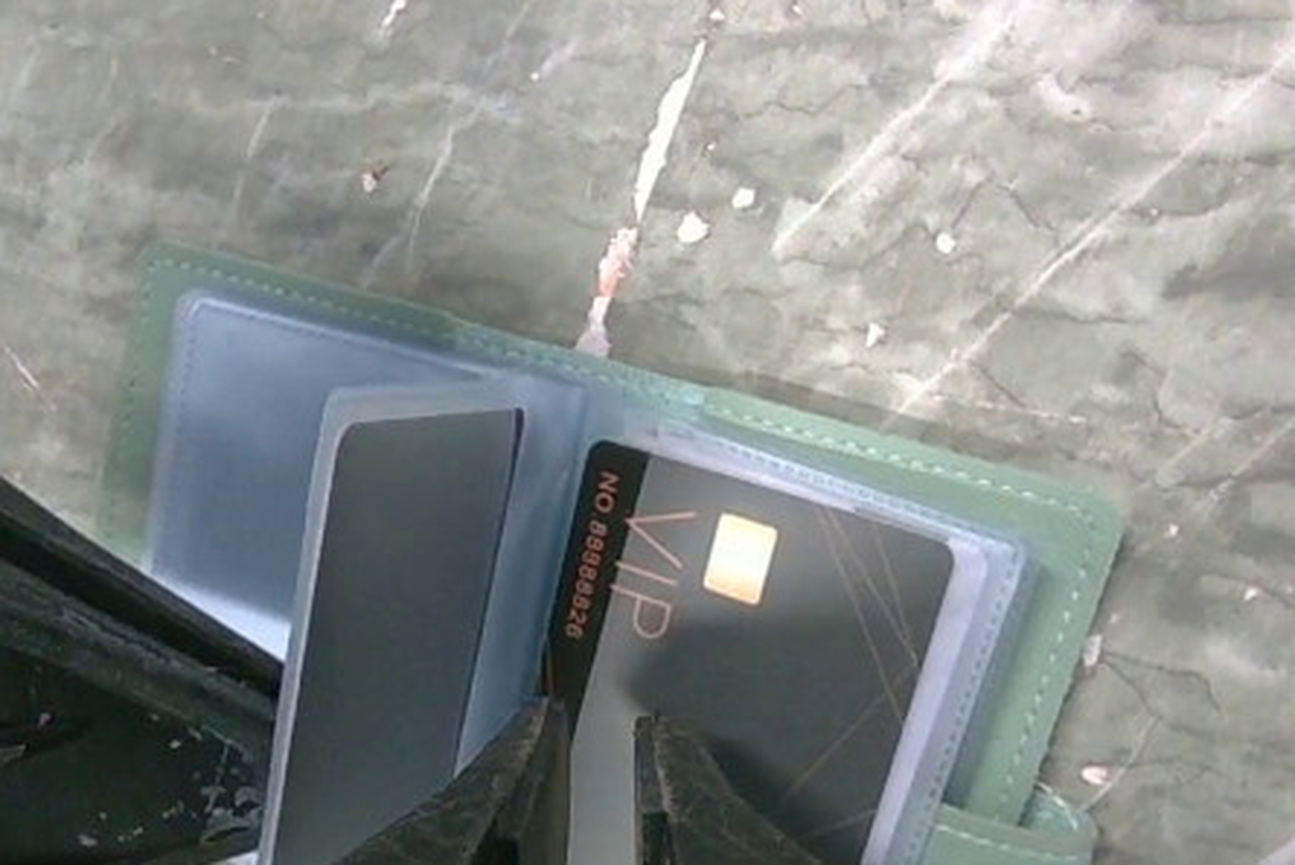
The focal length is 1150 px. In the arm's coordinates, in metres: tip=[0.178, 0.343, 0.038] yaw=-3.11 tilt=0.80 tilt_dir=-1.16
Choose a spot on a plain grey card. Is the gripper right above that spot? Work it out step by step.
Plain grey card: at (385, 645)
Spot straight below the gripper: (661, 695)
Gap right in the picture ≈ -0.028 m
Gap up in the picture ≈ 0.010 m
Picture right, in the arm's axes = (cos(yaw), sin(yaw)) = (cos(-3.11), sin(-3.11)) = (-1.000, -0.032)
Picture up, in the arm's axes = (-sin(yaw), cos(yaw)) = (0.032, -1.000)
Move = gap right · picture right + gap up · picture up = -0.028 · (-1.000, -0.032) + 0.010 · (0.032, -1.000) = (0.028, -0.009) m
Goal = tip + move = (0.178, 0.343) + (0.028, -0.009) = (0.206, 0.334) m
Length of the move = √(0.028² + (-0.009)²) = 0.029 m
Lined up (within 0.02 m)? 0.029 ≥ 0.02, so no
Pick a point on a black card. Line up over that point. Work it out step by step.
Black card: at (760, 615)
Spot straight below the gripper: (661, 695)
Gap right in the picture ≈ 0.014 m
Gap up in the picture ≈ 0.013 m
Picture right, in the arm's axes = (cos(yaw), sin(yaw)) = (cos(-3.11), sin(-3.11)) = (-1.000, -0.032)
Picture up, in the arm's axes = (-sin(yaw), cos(yaw)) = (0.032, -1.000)
Move = gap right · picture right + gap up · picture up = 0.014 · (-1.000, -0.032) + 0.013 · (0.032, -1.000) = (-0.014, -0.013) m
Goal = tip + move = (0.178, 0.343) + (-0.014, -0.013) = (0.164, 0.330) m
Length of the move = √((-0.014)² + (-0.013)²) = 0.019 m
Lined up to begin with (within 0.02 m)? 0.019 < 0.02, so yes
